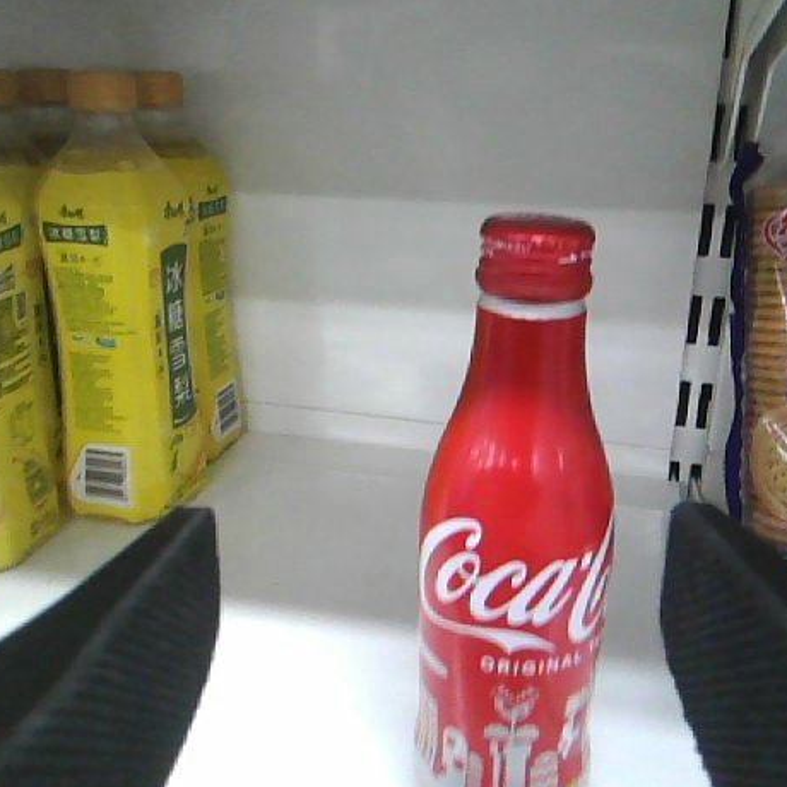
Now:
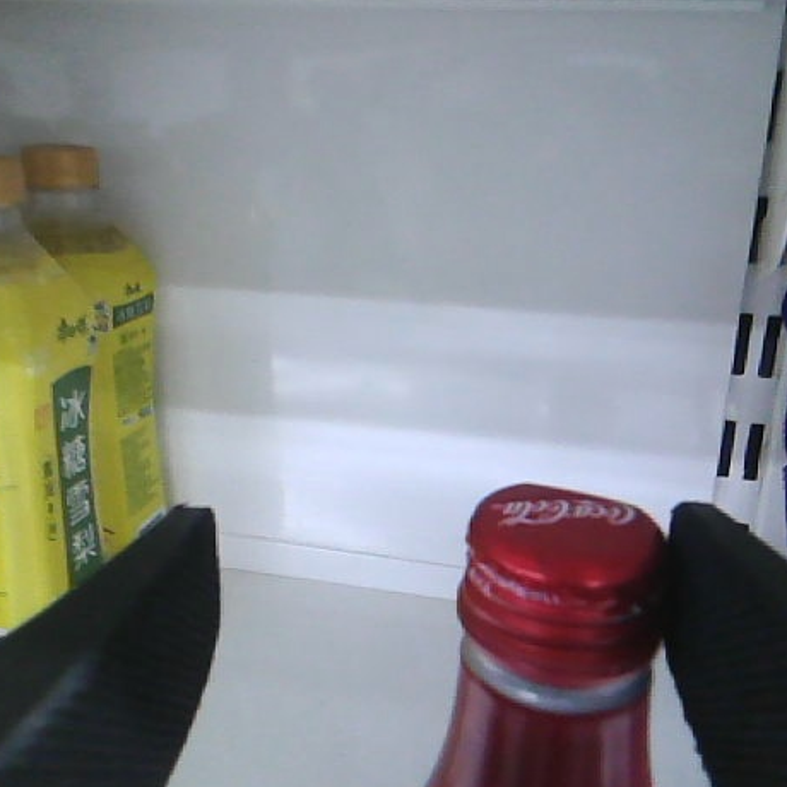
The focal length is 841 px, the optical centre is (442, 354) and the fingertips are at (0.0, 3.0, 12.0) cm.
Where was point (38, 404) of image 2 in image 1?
[151, 267]
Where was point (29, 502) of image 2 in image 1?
[145, 345]
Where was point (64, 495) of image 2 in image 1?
[168, 344]
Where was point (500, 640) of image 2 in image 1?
[499, 282]
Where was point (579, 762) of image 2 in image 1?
[545, 349]
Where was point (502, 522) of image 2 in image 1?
[500, 219]
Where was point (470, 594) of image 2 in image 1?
[482, 263]
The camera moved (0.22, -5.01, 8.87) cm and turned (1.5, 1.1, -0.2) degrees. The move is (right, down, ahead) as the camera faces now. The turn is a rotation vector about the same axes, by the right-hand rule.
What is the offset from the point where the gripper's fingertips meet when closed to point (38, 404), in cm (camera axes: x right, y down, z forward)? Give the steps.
Same point in image 1: (151, 267)
Lens distortion: small
With the camera's turn undone = (151, 267) rotated by (-1.5, -1.1, 0.2) degrees = (134, 288)
Disparity in y = 288 - 404 = -116 px
Pixels from centre = 288 - 354 = -66 px
Depth = (focal length * move down - pixels from centre * move ahead) / disparity = (841 * (-5.01) - (-66) * 8.87) / (-116) = (-4213.41 - (-585.42)) / (-116) = -3627.99 / (-116) = 31.3 cm
Right of the camera: about -14.8 cm
Down from the camera: about 1.9 cm
From the fingertips = (right, down, depth) - fingertips = (-14.8, 1.9, 31.3) - (0.0, 3.0, 12.0) = (-14.8, -1.1, 19.3) cm
Is that point where the fingertips would close? no
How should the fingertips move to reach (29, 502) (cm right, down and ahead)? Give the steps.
Same point in image 1: (145, 345)
Lens distortion: small
With the camera's turn undone = (145, 345) rotated by (-1.5, -1.1, 0.2) degrees = (127, 366)
Disparity in y = 366 - 502 = -136 px
Pixels from centre = 366 - 354 = 12 px
Depth = (focal length * move down - pixels from centre * move ahead) / disparity = (841 * (-5.01) - 12 * 8.87) / (-136) = (-4213.41 - 106.44) / (-136) = -4319.85 / (-136) = 31.8 cm
Right of the camera: about -15.4 cm
Down from the camera: about 5.5 cm
From the fingertips = (right, down, depth) - fingertips = (-15.4, 5.5, 31.8) - (0.0, 3.0, 12.0) = (-15.4, 2.5, 19.8) cm
Is that point where the fingertips would close? no
